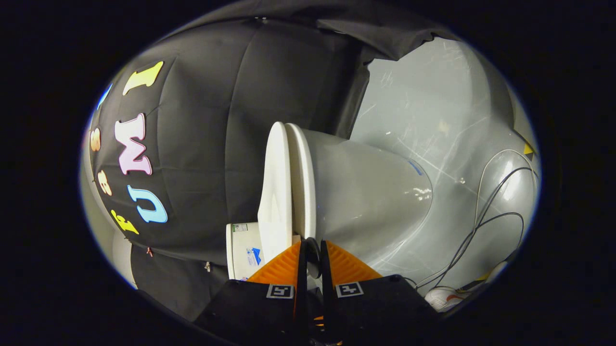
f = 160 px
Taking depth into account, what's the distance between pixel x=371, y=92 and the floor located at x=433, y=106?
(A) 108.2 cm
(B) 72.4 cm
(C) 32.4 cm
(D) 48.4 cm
C
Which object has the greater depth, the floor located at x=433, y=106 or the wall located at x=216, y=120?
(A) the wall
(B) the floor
A
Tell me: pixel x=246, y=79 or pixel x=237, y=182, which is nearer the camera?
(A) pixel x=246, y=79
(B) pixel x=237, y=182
A
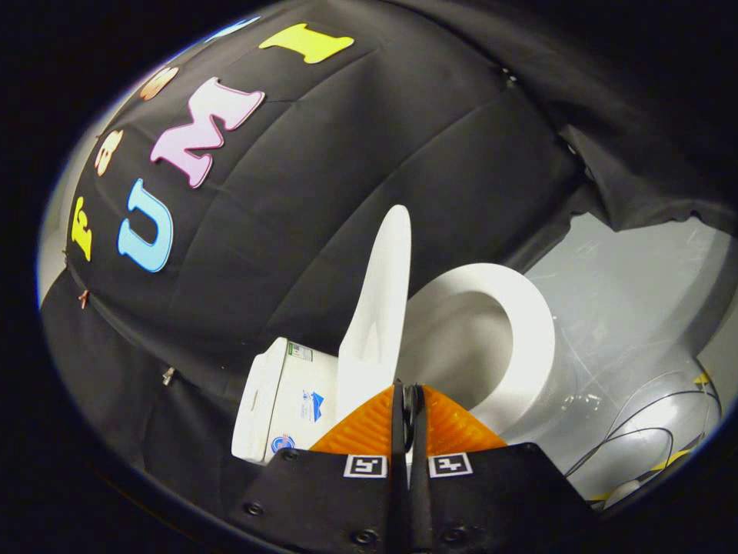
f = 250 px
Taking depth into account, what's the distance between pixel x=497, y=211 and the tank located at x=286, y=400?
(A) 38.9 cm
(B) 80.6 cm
B
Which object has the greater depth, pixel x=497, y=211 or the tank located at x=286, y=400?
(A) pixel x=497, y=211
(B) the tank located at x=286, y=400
A
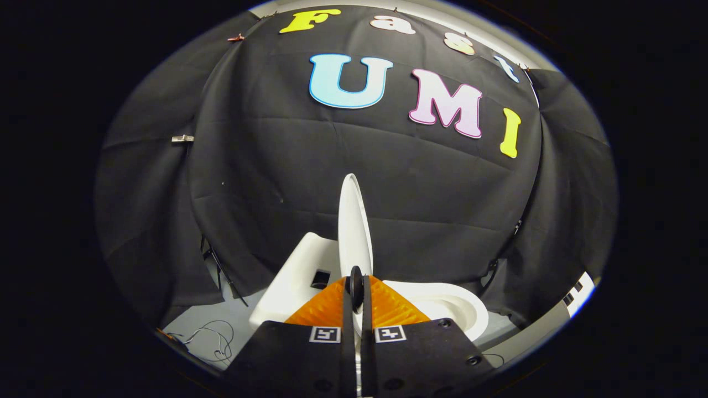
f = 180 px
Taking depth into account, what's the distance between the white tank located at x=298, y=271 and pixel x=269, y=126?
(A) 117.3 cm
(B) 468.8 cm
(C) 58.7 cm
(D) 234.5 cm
C
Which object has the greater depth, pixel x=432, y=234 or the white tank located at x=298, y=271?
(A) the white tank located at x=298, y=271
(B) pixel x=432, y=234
B
